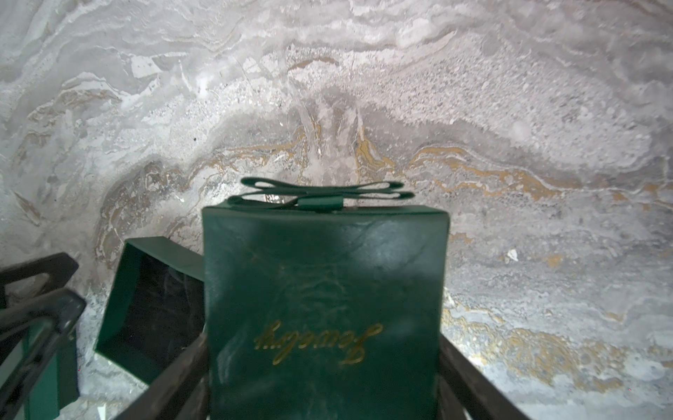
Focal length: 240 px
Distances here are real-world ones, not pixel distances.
How far is the spot at pixel 99,75 located from the spot at pixel 434,109? Roughly is fine.
approx. 32 centimeters

From where the camera is, is the spot at pixel 143,220 the more distant one compared to the spot at pixel 595,224?
yes

How far does the camera sit from the spot at pixel 480,385? Roughly is fine.
approx. 6 centimeters

Which one is closer up, the spot at pixel 434,109 or the spot at pixel 229,348?
the spot at pixel 229,348

